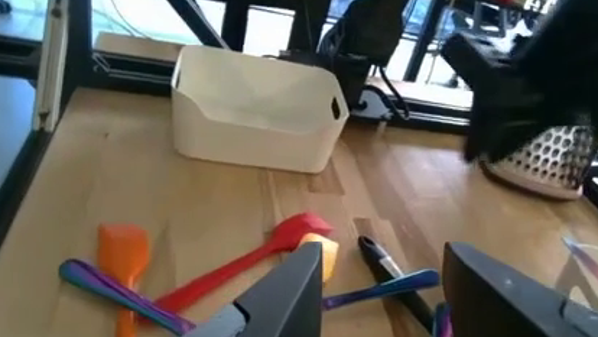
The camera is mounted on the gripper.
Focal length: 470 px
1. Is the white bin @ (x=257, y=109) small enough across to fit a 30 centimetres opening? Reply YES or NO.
YES
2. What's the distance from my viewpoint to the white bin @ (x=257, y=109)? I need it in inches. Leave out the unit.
24.7
